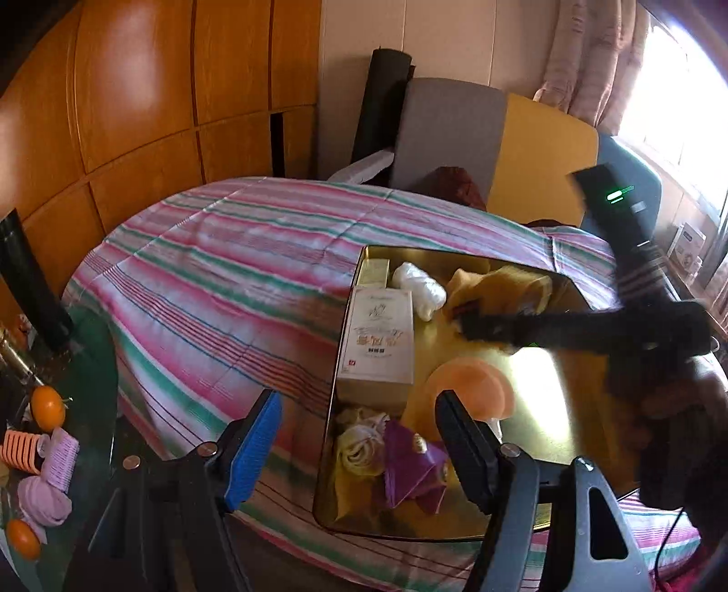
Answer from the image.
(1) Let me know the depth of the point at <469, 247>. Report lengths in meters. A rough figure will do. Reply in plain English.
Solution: The point at <469, 247> is at a depth of 0.41 m.
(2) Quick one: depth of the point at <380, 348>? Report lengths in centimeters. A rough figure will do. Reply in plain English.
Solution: Measured from the camera, the point at <380, 348> is 20 cm away.
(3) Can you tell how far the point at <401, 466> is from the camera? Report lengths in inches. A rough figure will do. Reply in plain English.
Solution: In this image, the depth of the point at <401, 466> is roughly 6 in.
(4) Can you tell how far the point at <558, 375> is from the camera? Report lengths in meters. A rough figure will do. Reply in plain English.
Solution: In camera coordinates, the point at <558, 375> has a depth of 0.24 m.
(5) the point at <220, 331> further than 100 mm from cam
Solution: yes
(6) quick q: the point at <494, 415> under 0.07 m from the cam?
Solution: no
